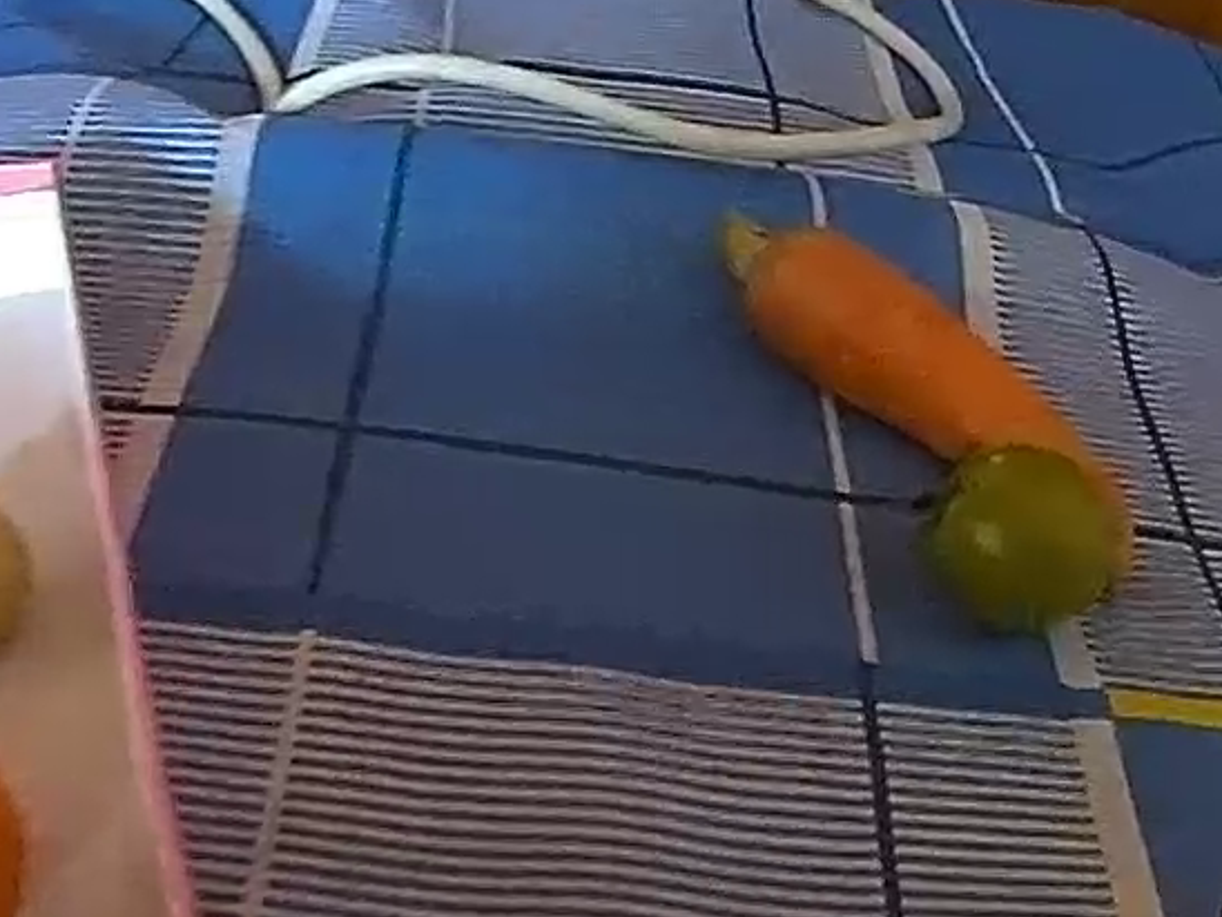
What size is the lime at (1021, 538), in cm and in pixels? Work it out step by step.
True span ≈ 3.2 cm
Edge pixels: (979, 453), (1060, 617)
Span in pixels = √((1060 − 979)² + (617 − 453)²) = 183 px
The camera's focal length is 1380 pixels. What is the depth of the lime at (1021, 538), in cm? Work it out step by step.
Depth = focal length × true span / span in pixels = 1380 × 3.2 / 183 = 24.1 cm
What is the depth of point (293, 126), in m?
0.292
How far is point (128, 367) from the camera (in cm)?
26.2
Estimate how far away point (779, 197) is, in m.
0.307
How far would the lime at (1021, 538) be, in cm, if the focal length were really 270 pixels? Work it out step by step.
Depth = focal length × true span / span in pixels = 270 × 3.2 / 183 = 4.7 cm
